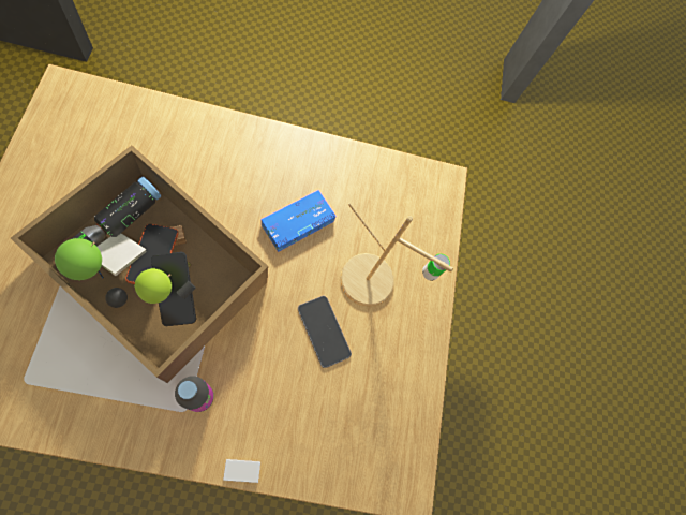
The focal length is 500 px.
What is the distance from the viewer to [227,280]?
3.686ft

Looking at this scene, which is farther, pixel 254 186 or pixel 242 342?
pixel 254 186

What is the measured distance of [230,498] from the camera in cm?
156.5

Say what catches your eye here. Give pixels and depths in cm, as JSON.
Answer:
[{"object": "tile", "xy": [119, 253], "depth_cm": 103.8}, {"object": "jar", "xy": [127, 207], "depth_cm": 103.0}, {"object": "bottle", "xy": [194, 394], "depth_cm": 85.8}, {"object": "box", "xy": [298, 220], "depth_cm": 116.6}]

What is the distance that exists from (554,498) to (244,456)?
125.0cm

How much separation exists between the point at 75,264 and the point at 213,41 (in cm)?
151.4

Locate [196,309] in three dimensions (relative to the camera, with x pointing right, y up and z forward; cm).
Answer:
(-32.2, -11.4, 109.1)

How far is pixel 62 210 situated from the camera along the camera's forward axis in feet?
3.346

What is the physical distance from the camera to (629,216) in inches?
85.48

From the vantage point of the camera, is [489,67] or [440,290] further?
[489,67]

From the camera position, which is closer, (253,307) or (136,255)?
(136,255)

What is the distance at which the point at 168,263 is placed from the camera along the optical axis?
1012mm

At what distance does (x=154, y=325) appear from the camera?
1.066 metres

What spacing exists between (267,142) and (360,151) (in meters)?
0.242

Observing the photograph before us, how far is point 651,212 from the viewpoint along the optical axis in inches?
86.43

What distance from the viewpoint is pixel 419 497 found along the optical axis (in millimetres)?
1039

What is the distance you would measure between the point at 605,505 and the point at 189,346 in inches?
63.28

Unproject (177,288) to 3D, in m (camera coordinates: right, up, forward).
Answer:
(-0.340, -0.063, 1.018)
